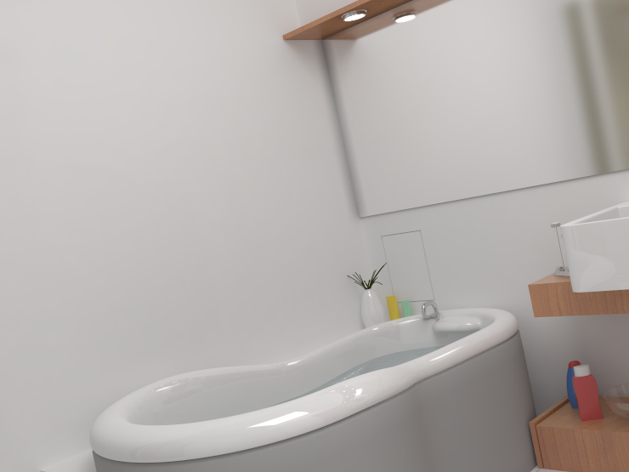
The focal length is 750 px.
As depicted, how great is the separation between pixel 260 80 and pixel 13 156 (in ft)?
4.03

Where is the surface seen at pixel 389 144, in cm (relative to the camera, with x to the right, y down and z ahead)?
(35, -43, 353)

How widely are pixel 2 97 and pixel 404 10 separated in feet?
5.71

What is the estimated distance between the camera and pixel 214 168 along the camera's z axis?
10.3ft

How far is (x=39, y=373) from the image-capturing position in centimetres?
250

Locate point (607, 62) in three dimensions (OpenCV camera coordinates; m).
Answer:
(1.06, -0.63, 2.79)

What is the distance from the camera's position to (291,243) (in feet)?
11.1

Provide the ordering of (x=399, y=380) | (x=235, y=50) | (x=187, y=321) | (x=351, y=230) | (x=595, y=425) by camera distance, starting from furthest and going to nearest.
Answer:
(x=351, y=230) > (x=235, y=50) > (x=187, y=321) > (x=595, y=425) > (x=399, y=380)

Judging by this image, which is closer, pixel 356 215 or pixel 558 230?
pixel 558 230

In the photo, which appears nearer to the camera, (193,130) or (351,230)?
(193,130)

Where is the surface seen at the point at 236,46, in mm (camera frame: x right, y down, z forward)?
(-340, -828, 3301)

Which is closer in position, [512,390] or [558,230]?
[512,390]

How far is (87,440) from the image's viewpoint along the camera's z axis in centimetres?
259

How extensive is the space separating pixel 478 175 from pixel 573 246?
0.86 m

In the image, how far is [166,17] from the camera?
10.0 ft

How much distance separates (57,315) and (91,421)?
1.29 feet

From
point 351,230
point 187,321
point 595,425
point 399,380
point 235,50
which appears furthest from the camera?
point 351,230

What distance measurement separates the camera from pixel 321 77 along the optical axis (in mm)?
3661

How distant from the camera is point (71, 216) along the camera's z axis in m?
2.65

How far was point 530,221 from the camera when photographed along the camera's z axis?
10.2 feet

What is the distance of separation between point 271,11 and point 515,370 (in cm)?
191

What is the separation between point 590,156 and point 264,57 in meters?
1.46

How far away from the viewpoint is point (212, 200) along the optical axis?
310 centimetres
